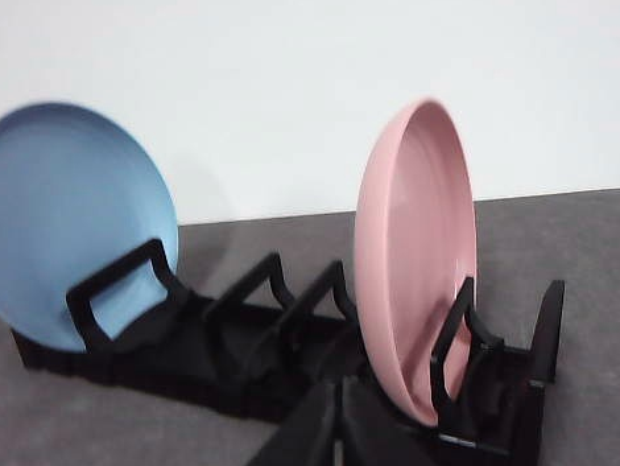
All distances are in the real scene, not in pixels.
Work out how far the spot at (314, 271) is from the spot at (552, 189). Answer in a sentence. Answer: My estimate is 34 centimeters.
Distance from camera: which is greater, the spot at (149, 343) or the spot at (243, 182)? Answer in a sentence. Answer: My answer is the spot at (243, 182).
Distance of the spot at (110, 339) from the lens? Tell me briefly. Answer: Estimated at 47 centimeters.
